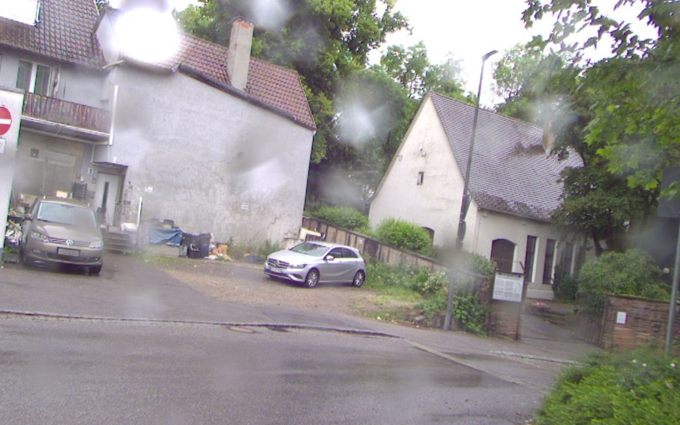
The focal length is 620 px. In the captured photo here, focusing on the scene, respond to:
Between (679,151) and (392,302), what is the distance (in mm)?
12181

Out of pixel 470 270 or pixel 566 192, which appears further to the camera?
pixel 566 192

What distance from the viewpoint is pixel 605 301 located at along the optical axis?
72.2 ft

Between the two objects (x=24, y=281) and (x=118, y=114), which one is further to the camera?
(x=118, y=114)

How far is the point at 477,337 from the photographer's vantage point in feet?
60.7

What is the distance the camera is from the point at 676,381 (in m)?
5.43

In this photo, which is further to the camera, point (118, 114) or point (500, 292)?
point (118, 114)

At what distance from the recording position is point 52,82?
23.8 m

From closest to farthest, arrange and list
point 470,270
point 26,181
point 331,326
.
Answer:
point 331,326 < point 470,270 < point 26,181

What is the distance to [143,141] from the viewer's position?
24.8 m

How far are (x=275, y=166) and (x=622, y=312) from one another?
15100mm

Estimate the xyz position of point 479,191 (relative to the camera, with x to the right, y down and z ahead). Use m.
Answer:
(6.97, -0.96, 31.49)

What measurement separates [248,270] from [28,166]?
31.1 ft

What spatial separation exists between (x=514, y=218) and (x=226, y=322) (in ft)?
75.7

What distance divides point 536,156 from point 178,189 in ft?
71.4

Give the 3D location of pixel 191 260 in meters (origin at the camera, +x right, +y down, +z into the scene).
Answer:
(-5.53, 1.74, 22.68)

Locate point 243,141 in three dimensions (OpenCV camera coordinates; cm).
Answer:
(-429, -299, 2714)

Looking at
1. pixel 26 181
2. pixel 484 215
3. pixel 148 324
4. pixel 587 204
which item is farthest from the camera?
pixel 484 215

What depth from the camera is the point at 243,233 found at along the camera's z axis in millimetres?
27242

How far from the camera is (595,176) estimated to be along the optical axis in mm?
30092

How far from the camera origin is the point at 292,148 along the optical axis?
2845 cm

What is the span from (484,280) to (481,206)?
1156 cm

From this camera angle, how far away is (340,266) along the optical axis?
833 inches
